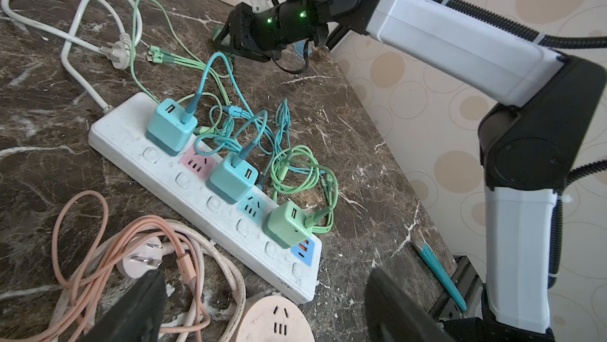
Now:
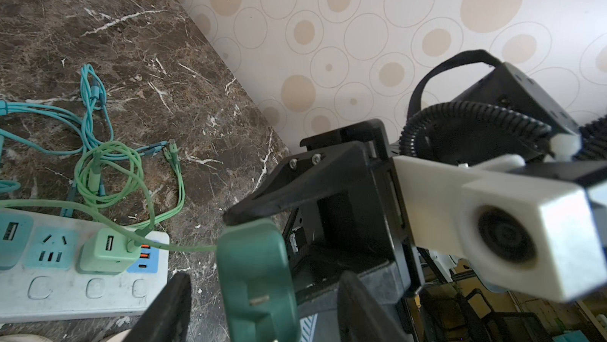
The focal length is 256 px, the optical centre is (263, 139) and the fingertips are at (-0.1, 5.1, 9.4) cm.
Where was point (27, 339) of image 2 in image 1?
[227, 260]
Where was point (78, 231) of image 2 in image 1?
[266, 203]
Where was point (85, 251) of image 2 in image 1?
[273, 215]
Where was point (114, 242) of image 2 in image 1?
[296, 214]
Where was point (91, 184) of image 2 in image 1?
[280, 174]
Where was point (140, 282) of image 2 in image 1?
[298, 266]
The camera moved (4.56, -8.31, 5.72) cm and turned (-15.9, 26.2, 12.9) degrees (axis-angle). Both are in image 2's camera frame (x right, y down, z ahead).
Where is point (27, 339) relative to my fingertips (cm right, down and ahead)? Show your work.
Same point in image 1: (227, 260)
Lens distortion: small
With the camera's turn undone = (227, 260) rotated by (15.9, -26.2, -12.9) degrees = (125, 212)
Disparity in y = 212 - 339 = -127 px
Pixels from centre = 212 - 139 = 73 px
Depth = (focal length × move down - pixels from centre × move ahead) / disparity = (256 × (-8.31) - 73 × 5.72) / (-127) = (-2127.36 - 417.56) / (-127) = -2544.92 / (-127) = 20.0 cm
Right of the camera ≈ -18.6 cm
Down from the camera ≈ 14.7 cm
Offset = (right, down, depth) - fingertips = (-18.6, 14.7, 20.0) - (-0.1, 5.1, 9.4) = (-18.5, 9.6, 10.6) cm
Is that point where the fingertips would close? no
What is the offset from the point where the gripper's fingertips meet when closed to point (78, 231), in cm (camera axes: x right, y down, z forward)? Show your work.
Same point in image 1: (266, 203)
Lens distortion: small
With the camera's turn undone = (266, 203) rotated by (15.9, -26.2, -12.9) degrees = (151, 144)
Disparity in y = 144 - 231 = -87 px
Pixels from centre = 144 - 139 = 5 px
Depth = (focal length × move down - pixels from centre × move ahead) / disparity = (256 × (-8.31) - 5 × 5.72) / (-87) = (-2127.36 - 28.6) / (-87) = -2155.96 / (-87) = 24.8 cm
Right of the camera ≈ -18.0 cm
Down from the camera ≈ 8.3 cm
Offset = (right, down, depth) - fingertips = (-18.0, 8.3, 24.8) - (-0.1, 5.1, 9.4) = (-17.9, 3.2, 15.4) cm
Is that point where the fingertips would close? no
